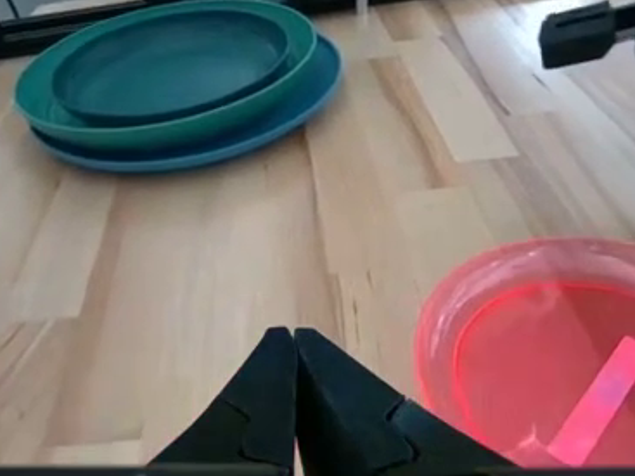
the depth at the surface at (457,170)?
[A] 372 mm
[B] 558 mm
A
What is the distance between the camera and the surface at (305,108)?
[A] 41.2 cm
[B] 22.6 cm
A
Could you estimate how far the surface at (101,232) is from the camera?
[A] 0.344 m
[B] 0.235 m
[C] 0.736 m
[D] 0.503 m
A
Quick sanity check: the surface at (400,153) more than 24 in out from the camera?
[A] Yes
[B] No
B
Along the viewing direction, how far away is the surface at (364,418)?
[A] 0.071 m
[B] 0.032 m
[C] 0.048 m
A
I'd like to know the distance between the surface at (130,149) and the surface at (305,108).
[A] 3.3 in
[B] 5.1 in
B
